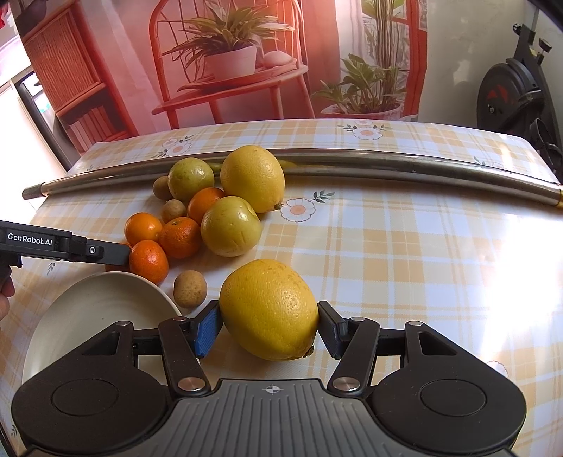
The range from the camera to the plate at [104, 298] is 0.192 m.
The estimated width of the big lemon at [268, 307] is 0.044 m.
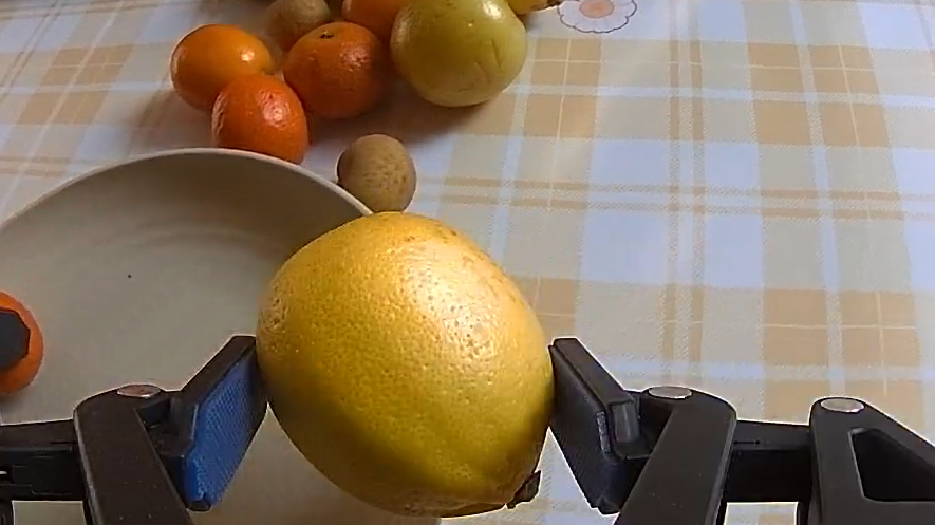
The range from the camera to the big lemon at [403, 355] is 0.115 m.
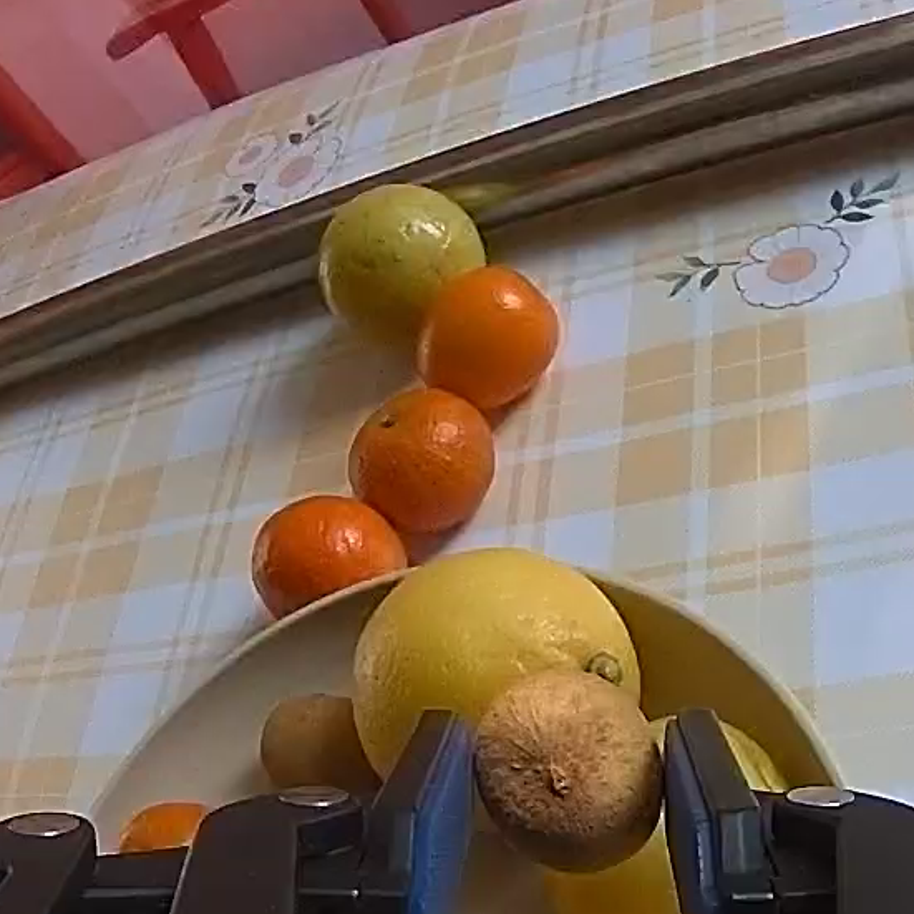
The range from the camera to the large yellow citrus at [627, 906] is 0.198 m.
